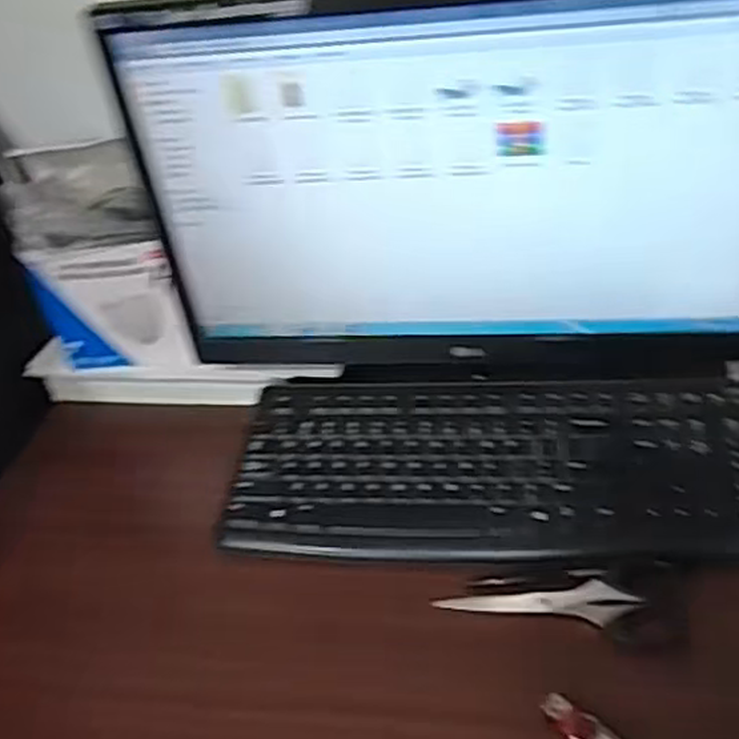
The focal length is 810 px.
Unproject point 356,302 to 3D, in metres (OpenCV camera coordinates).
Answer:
(-0.009, -0.055, 0.654)

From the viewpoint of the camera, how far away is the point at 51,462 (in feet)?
2.492

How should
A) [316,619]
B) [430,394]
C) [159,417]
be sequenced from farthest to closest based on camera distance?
[159,417] → [430,394] → [316,619]

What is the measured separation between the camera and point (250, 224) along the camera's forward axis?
1.987ft

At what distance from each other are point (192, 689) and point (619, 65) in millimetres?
469

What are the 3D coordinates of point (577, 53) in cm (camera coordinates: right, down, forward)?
(12.5, -19.0, 47.1)

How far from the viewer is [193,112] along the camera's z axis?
537mm

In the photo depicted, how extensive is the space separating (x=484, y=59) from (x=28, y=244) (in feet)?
1.256

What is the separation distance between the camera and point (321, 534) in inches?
23.52

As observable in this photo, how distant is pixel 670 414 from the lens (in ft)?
1.974

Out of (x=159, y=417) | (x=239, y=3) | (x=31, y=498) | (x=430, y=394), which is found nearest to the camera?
(x=239, y=3)

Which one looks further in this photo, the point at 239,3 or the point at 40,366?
the point at 40,366

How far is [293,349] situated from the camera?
670 millimetres

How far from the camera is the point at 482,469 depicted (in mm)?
601

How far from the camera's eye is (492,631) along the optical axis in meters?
0.522

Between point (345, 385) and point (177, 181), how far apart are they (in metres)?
0.215

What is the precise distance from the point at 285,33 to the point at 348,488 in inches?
12.54

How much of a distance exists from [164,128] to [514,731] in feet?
1.432

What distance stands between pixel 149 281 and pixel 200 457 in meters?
0.236

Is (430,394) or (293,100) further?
(430,394)

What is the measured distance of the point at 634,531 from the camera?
1.787ft

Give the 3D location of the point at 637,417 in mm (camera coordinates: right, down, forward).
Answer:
(203, 35, 605)
